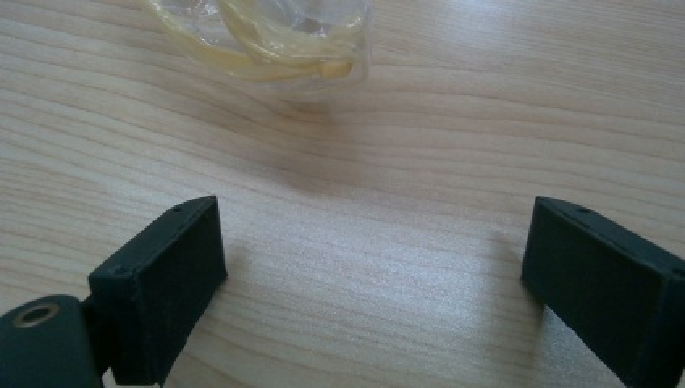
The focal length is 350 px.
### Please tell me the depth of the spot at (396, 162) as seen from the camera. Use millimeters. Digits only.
118

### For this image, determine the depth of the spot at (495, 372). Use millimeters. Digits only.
90

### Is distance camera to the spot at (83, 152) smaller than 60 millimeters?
no

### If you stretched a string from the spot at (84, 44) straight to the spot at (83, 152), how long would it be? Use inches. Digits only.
2.2

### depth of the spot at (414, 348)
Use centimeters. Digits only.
9.2

